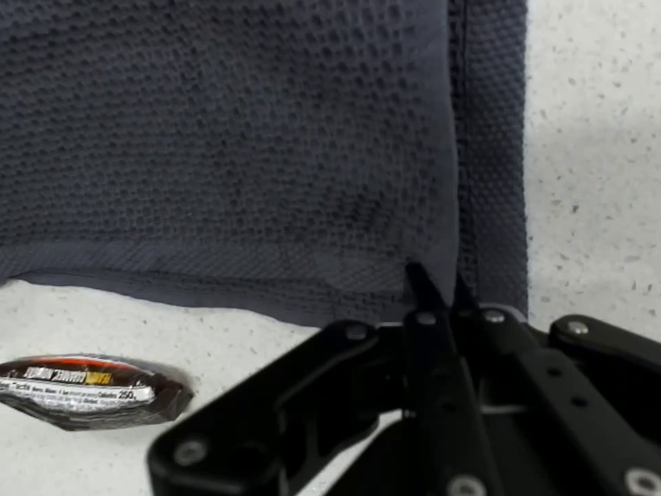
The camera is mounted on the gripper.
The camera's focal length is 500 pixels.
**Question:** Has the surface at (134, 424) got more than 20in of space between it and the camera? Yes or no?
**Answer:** no

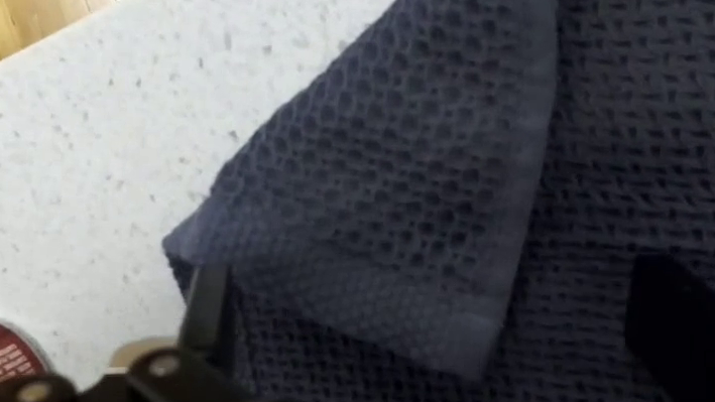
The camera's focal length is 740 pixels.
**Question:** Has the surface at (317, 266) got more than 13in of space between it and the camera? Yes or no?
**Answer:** no

